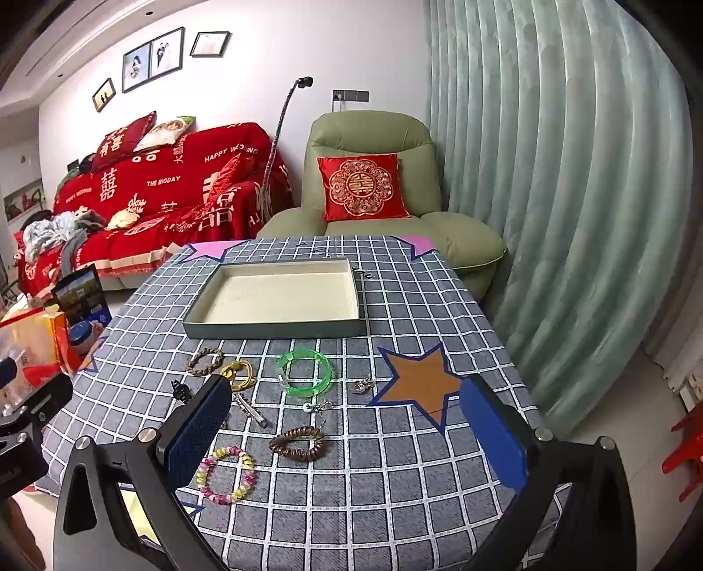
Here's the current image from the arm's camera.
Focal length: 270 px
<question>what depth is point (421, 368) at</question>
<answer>About 14.4 inches</answer>
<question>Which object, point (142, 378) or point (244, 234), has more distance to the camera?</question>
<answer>Point (244, 234)</answer>
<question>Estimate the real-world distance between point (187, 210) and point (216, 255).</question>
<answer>About 40.5 inches</answer>
